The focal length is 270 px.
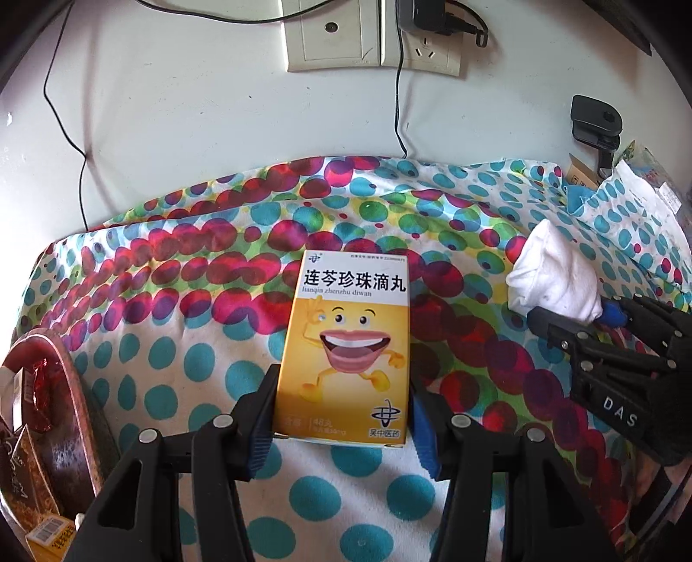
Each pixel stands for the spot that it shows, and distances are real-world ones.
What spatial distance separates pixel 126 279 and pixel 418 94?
0.335m

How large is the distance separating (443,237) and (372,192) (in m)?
0.080

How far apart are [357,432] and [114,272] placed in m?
0.269

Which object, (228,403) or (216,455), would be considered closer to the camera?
(216,455)

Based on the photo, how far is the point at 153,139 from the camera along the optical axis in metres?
0.181

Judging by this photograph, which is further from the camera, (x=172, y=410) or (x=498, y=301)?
(x=498, y=301)

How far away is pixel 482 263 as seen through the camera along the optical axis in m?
0.181

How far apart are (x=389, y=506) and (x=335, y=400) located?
0.211 ft

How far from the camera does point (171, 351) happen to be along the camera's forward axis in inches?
5.73

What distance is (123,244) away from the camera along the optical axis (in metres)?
0.193

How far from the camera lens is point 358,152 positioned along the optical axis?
250 millimetres

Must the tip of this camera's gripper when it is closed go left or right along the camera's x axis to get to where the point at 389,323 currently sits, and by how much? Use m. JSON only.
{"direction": "right", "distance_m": 0.020}

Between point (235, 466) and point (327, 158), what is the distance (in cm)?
25.8

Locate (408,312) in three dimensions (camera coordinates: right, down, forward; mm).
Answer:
(28, 6, 110)

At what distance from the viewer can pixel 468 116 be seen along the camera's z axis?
0.727 ft

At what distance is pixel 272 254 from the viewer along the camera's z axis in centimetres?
19.2

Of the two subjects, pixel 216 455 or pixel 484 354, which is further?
pixel 484 354

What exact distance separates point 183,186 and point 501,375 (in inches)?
13.07

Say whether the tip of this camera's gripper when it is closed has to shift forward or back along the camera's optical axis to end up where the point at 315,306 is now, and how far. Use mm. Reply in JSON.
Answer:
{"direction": "back", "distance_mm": 18}

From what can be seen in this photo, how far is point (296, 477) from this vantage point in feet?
0.344

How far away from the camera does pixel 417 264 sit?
7.13 inches

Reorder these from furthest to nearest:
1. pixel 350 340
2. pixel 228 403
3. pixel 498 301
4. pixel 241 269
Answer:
pixel 241 269 → pixel 498 301 → pixel 228 403 → pixel 350 340

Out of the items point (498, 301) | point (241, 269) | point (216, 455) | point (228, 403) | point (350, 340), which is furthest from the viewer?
point (241, 269)

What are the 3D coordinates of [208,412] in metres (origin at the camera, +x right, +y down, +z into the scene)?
(-0.073, 0.063, 0.124)

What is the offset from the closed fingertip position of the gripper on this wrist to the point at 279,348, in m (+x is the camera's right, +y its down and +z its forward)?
(-0.035, -0.006, 0.017)

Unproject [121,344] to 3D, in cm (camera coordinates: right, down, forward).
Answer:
(-16.6, 3.5, 14.7)

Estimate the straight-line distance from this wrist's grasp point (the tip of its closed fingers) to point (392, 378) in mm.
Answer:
39
